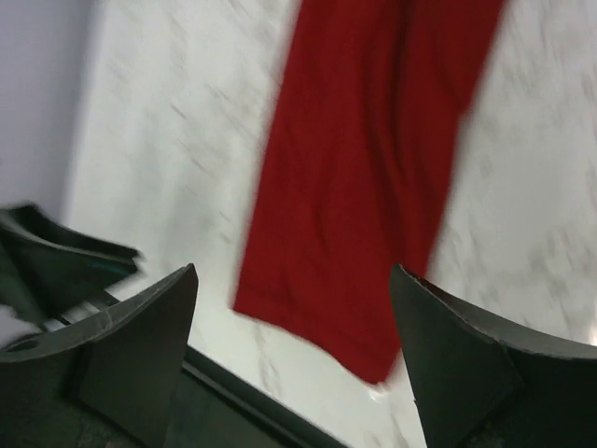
How far away from the viewer does the point at [323, 425] sit? Use cm.

Approx. 33.2 centimeters.

How far away from the viewer does the point at [173, 284] sit? Use cm.

Approx. 12.4 centimeters.

How far away from the viewer does the point at [119, 285] sit? Use cm.

Approx. 32.0 centimeters.

How far away from the viewer does the point at [64, 298] sit? Use cm.

Approx. 30.1 centimeters.

How far away from the viewer does the point at [96, 147] sit? Use cm.

Approx. 61.4 centimeters.

